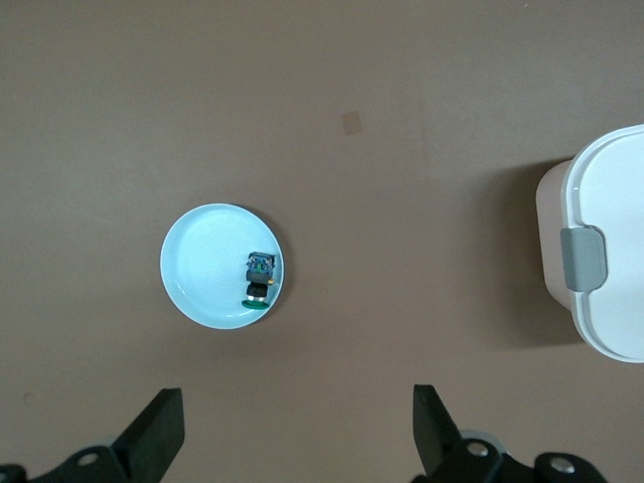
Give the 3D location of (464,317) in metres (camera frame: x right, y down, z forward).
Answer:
(0.198, 0.102, 0.555)

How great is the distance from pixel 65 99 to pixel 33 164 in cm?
11.4

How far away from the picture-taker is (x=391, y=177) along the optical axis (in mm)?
541

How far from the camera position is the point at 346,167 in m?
0.55

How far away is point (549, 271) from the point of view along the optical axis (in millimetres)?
485

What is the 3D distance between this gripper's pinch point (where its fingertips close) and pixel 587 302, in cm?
35.3

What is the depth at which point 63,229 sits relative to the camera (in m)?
0.60

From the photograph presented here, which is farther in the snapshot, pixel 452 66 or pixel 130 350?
pixel 130 350

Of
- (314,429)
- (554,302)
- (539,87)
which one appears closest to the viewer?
(539,87)

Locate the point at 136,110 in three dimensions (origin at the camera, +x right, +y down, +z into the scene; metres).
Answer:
(-0.276, -0.199, 0.566)

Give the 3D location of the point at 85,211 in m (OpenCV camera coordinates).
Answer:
(-0.370, -0.053, 0.595)

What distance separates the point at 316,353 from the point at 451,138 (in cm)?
36.3

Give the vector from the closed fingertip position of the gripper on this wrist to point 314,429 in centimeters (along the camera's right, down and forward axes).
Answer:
(-0.7, 22.1, 43.7)

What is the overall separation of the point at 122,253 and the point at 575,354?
2.238 feet

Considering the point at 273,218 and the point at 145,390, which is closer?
the point at 273,218

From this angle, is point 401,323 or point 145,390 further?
point 145,390

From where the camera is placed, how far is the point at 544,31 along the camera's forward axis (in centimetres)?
49.8

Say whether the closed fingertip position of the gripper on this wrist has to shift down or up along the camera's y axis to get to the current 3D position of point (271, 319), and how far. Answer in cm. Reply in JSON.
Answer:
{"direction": "down", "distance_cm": 4.8}

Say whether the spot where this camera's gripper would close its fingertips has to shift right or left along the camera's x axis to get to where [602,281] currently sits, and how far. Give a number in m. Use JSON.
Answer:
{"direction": "right", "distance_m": 0.283}

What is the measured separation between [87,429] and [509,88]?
0.83 m

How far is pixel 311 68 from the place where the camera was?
534 millimetres

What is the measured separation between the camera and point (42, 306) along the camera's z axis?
2.044 ft

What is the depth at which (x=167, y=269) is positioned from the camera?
22.73 inches

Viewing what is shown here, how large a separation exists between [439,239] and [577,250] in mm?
187

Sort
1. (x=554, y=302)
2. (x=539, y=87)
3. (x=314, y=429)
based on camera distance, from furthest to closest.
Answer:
(x=314, y=429) > (x=554, y=302) > (x=539, y=87)

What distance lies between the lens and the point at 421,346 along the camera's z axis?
567 mm

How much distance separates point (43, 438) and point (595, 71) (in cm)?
100.1
